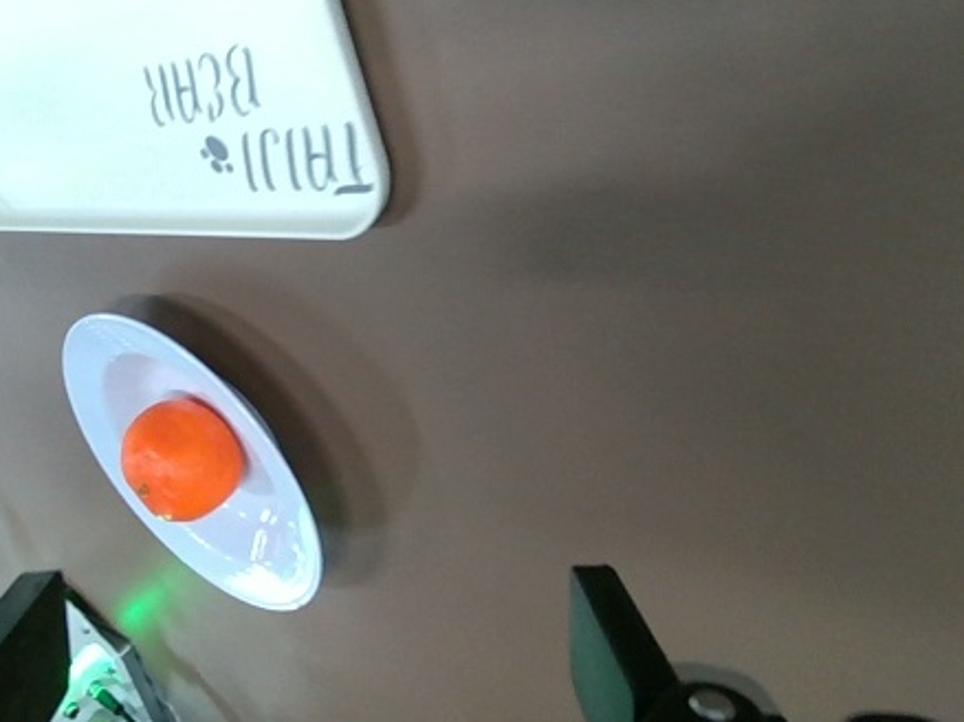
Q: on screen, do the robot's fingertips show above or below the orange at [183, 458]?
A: below
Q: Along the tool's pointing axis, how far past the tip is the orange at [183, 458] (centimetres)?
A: 31.6 centimetres
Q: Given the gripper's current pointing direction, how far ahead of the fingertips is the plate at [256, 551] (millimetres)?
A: 365 millimetres
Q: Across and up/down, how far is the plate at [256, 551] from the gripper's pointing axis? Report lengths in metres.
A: 0.063 metres to the left, 0.164 metres down
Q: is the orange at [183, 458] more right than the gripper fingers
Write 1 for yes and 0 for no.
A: 0
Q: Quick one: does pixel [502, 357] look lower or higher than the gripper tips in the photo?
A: higher
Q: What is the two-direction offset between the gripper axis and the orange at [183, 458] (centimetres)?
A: 9.7 centimetres to the left, 8.6 centimetres down
